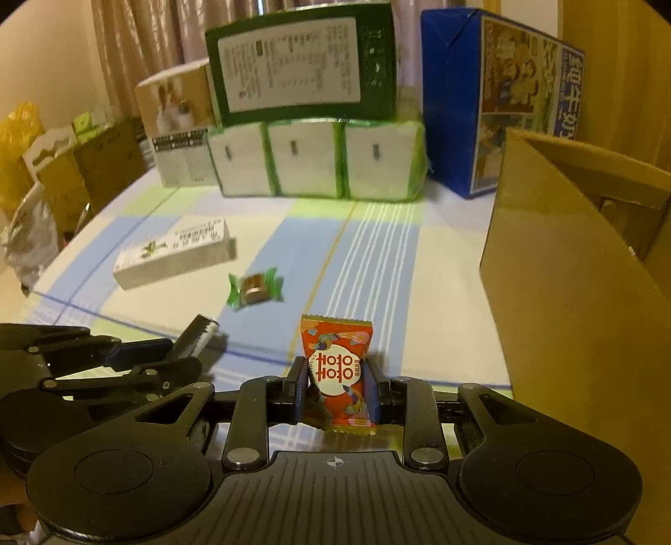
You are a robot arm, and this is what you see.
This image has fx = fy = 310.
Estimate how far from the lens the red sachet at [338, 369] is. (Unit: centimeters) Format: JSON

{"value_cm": 14.0}

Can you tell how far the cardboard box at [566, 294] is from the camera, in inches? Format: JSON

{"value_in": 4.5}

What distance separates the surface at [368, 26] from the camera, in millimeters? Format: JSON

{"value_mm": 216}

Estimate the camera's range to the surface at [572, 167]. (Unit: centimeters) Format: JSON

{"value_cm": 16.5}

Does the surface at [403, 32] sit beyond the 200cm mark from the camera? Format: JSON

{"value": false}

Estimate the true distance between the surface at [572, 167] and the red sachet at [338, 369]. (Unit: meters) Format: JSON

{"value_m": 0.212}

